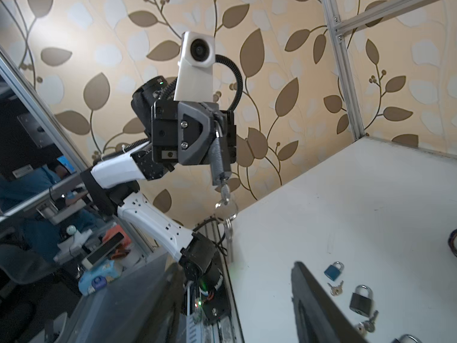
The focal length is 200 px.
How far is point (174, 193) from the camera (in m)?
0.79
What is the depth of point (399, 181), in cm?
58.4
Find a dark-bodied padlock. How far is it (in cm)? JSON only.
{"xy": [360, 303], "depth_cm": 37.5}
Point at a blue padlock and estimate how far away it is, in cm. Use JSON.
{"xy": [332, 272], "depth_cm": 44.9}
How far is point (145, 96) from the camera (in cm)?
29.1
